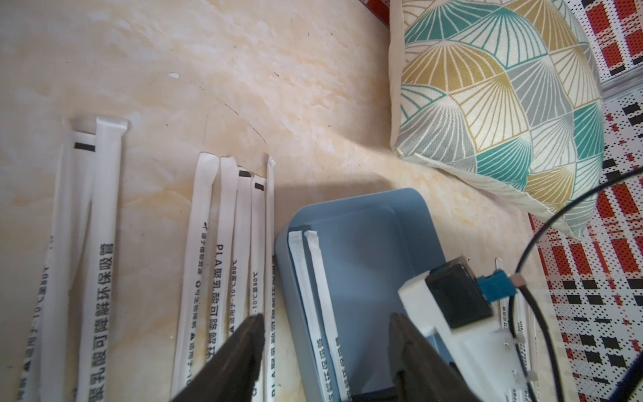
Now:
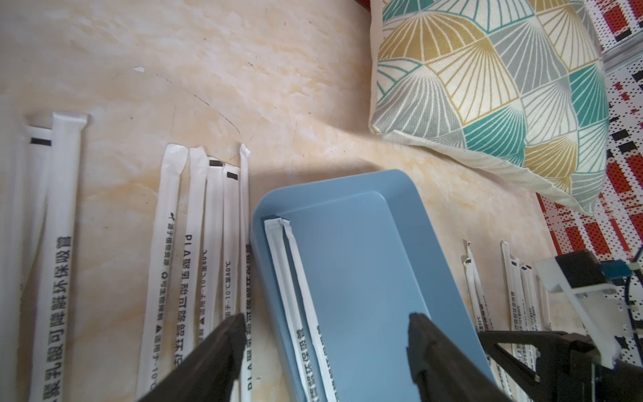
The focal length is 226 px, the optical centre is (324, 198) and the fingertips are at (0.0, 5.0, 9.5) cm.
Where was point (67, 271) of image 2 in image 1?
[109, 278]
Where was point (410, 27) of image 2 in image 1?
[434, 55]
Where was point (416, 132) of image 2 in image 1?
[434, 156]
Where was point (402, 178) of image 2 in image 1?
[415, 196]
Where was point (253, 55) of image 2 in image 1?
[279, 65]
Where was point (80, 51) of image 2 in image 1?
[120, 54]
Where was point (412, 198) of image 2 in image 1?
[423, 216]
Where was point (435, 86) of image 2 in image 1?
[456, 116]
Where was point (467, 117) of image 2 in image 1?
[481, 145]
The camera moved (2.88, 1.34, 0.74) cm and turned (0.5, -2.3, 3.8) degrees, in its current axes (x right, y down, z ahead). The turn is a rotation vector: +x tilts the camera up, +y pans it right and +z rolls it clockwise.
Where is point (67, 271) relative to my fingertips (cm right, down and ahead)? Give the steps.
Match in image 1: (109, 278)
Lens distortion: small
With the camera's turn undone = (109, 278) rotated by (-0.5, 2.3, -3.8) degrees = (131, 291)
Parallax in x = 131 − 67 = 64 px
Pixels from centre = 131 − 324 = -193 px
Depth = (focal length × move right − pixels from centre × move ahead) / parallax = (226 × 2.88 − (-193) × 0.74) / 64 = (650.88 − (-142.82)) / 64 = 793.7 / 64 = 12.4 cm
Right of the camera ≈ -14.2 cm
Down from the camera ≈ 3.8 cm
Offset = (right, down, depth) − fingertips = (-14.2, 3.8, 12.4) − (0.0, 5.0, 9.5) = (-14.2, -1.2, 2.9) cm
Between the fingers? no
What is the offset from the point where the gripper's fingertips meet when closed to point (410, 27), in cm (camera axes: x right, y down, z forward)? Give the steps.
Match in image 1: (434, 55)
Lens distortion: small
With the camera's turn undone = (434, 55) rotated by (-0.5, 2.3, -3.8) degrees = (435, 48)
Parallax in x = 435 − 410 = 25 px
Pixels from centre = 435 − 324 = 111 px
Depth = (focal length × move right − pixels from centre × move ahead) / parallax = (226 × 2.88 − 111 × 0.74) / 25 = (650.88 − 82.14) / 25 = 568.74 / 25 = 22.7 cm
Right of the camera ≈ 8.6 cm
Down from the camera ≈ -16.1 cm
Offset = (right, down, depth) − fingertips = (8.6, -16.1, 22.7) − (0.0, 5.0, 9.5) = (8.6, -21.1, 13.2) cm
Between the fingers? no
